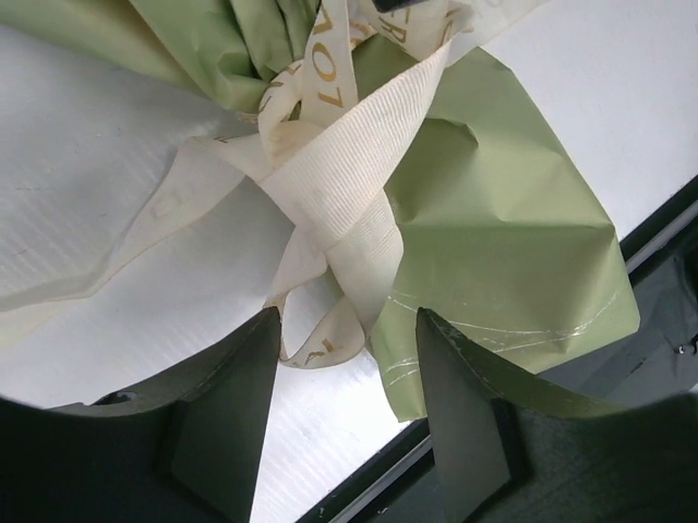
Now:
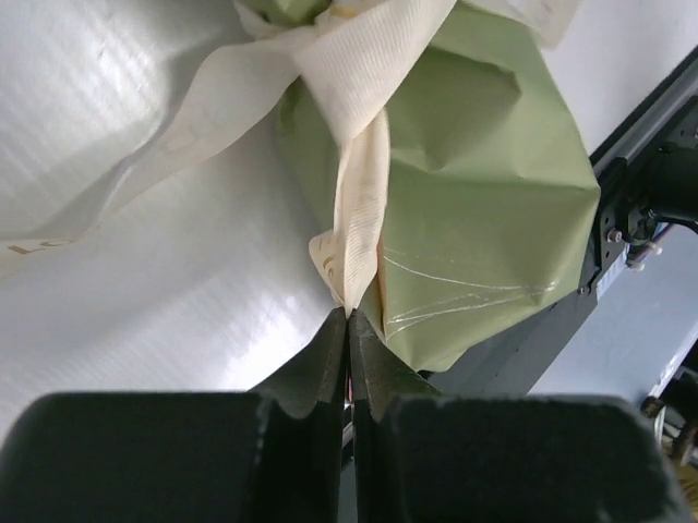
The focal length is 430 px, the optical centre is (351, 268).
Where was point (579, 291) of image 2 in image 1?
[673, 349]
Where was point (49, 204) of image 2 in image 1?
[72, 284]
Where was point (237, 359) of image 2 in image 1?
hidden
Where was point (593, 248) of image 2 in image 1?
[696, 300]
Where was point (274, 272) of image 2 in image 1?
hidden
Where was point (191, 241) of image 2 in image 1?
[190, 308]
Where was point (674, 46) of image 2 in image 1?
out of view
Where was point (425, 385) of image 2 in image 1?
on the gripper
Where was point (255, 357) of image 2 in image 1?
hidden
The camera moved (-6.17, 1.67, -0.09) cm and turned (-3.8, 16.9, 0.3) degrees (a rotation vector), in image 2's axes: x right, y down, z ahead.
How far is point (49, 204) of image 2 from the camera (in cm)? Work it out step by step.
Match in image 1: (72, 284)
Lens distortion: small
Corrected for the turn = (72, 284) rotated by (3.8, -16.9, -0.3) degrees = (-159, 258)
Shift in x = -159 - 49 = -208 px
Pixels from centre = -159 - 351 = -510 px
Depth = (focal length * move right - pixels from centre * move ahead) / shift = (430 * (-6.17) - (-510) * (-0.09)) / (-208) = (-2653.1 - 45.9) / (-208) = -2699 / (-208) = 13.0 cm
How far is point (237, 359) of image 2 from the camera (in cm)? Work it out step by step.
Match in image 1: hidden, so can't triangulate
Depth by eye: about 18.9 cm
